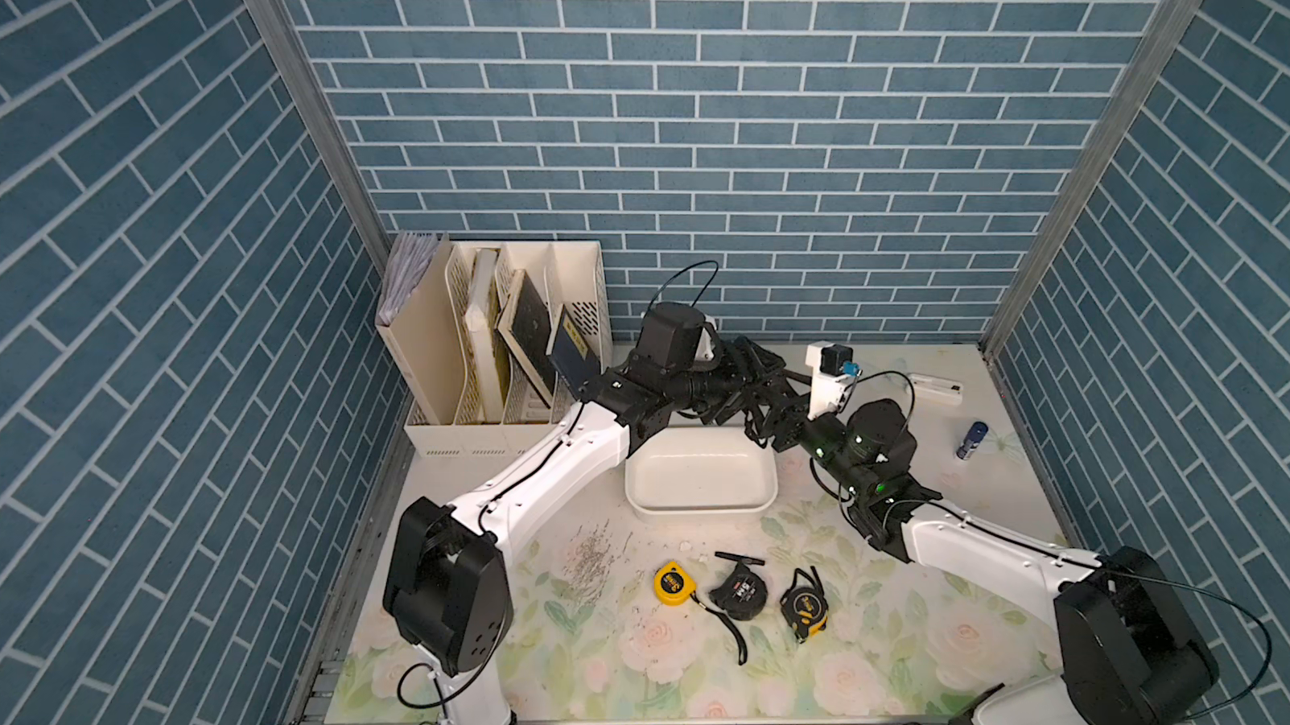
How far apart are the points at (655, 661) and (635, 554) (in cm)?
16.6
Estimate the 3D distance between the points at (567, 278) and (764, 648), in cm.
69.2
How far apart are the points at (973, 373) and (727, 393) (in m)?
0.719
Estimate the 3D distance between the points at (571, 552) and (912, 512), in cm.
54.0
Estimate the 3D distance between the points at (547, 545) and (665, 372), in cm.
46.1
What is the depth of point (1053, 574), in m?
0.496
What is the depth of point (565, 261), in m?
1.036
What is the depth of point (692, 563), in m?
0.935
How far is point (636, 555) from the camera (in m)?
0.942
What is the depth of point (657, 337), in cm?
62.1
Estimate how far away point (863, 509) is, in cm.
66.4
